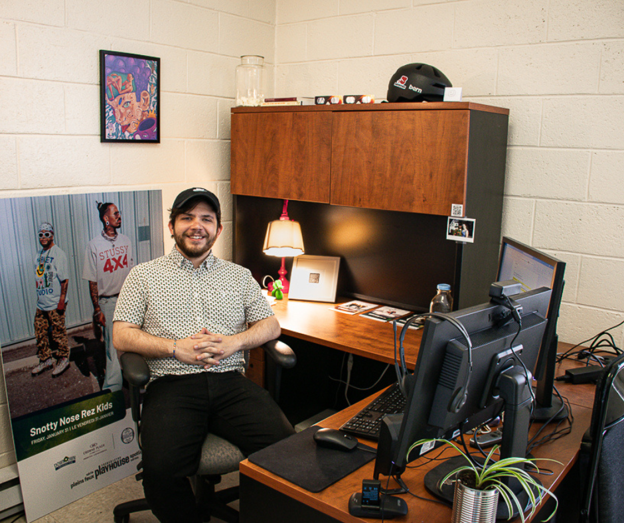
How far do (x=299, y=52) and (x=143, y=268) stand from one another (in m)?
1.64

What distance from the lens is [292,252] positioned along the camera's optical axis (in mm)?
2947

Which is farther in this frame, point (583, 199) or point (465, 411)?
point (583, 199)

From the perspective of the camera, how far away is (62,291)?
8.07ft

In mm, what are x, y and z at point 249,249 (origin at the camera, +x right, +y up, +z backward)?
(-350, 69, -3172)

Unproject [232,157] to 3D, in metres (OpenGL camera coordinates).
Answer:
(-0.43, 0.55, -2.99)

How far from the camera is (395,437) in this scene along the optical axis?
129 centimetres

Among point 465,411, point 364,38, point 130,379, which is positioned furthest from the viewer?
point 364,38

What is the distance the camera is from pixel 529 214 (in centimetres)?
250

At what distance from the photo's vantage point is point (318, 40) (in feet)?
10.2

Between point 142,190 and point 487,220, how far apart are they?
1.62 meters

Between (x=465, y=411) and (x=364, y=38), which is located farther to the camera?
(x=364, y=38)

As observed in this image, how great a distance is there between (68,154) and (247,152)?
87cm

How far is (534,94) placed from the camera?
2.42 meters

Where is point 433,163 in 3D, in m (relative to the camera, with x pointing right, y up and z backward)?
(0.48, 0.39, -2.25)

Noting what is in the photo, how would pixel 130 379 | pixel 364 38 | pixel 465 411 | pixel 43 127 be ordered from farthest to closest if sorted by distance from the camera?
pixel 364 38 > pixel 43 127 > pixel 130 379 > pixel 465 411

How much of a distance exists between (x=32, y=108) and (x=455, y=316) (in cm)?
198

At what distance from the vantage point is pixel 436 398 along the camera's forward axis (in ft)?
3.87

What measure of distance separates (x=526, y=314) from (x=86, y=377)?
1989 mm

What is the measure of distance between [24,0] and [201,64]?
900mm

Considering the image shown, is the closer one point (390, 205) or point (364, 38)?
point (390, 205)

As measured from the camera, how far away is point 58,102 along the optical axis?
93.9 inches

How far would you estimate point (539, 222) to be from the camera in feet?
8.13
